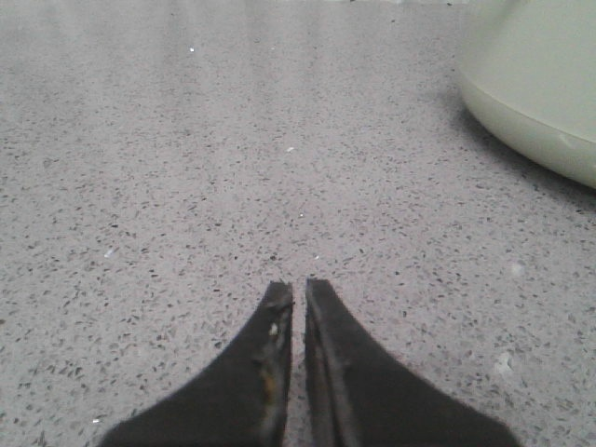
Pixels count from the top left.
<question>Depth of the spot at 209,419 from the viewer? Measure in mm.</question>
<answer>That's 56 millimeters.</answer>
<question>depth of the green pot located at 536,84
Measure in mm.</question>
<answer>I'd say 220 millimeters.</answer>
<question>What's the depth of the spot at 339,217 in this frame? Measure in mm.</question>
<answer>About 221 millimeters.</answer>
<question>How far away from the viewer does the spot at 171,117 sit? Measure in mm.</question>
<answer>Somewhere near 308 millimeters.</answer>
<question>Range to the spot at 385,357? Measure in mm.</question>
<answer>78 millimeters, roughly.</answer>
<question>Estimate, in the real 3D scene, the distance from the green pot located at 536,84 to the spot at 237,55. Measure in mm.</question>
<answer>It comes to 275 millimeters.</answer>
